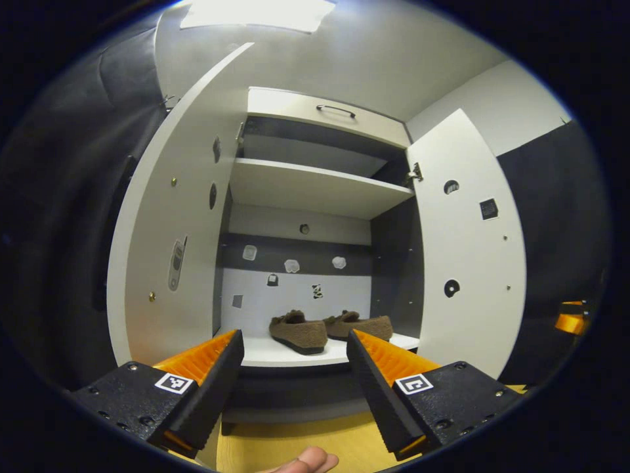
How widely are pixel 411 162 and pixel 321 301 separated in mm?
536

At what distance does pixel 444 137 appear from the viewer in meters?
0.388

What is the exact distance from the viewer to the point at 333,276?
25.34 inches

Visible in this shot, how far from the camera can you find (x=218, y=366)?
83 millimetres

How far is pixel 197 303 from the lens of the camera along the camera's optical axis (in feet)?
0.719

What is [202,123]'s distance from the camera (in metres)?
0.163

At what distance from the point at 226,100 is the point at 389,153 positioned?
50.5 centimetres

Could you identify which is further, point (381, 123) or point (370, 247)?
point (370, 247)

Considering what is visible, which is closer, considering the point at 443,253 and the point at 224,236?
the point at 443,253

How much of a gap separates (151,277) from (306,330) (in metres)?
0.351

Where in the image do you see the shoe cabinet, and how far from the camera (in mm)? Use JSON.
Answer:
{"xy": [310, 177], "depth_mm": 475}

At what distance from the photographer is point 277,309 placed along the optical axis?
57.3cm

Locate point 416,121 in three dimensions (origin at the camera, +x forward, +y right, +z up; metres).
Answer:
(1.555, 0.997, 1.233)

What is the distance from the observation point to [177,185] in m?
0.142

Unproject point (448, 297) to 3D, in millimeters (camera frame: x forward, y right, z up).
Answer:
(357, 282, -141)

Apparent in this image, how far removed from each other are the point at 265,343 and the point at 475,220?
1.802 feet

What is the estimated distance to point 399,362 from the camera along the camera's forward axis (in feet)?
0.292

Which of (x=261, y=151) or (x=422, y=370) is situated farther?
(x=261, y=151)
